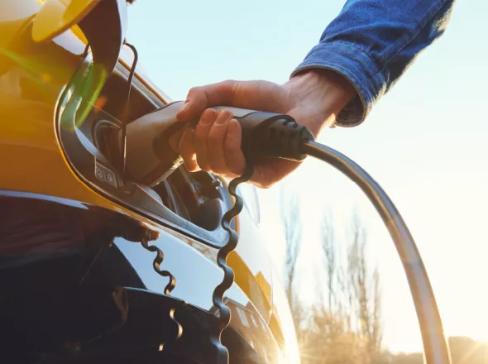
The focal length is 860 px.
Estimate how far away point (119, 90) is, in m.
0.845
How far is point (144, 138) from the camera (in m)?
0.833
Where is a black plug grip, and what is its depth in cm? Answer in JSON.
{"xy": [272, 136], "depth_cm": 80.4}
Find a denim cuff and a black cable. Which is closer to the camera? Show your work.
Denim cuff: at (351, 72), depth ~ 96.5 cm
Black cable: at (126, 113), depth ~ 82.1 cm
Comparison: 82.1 < 96.5
Closer to the camera: black cable
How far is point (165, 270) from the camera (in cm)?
73.9
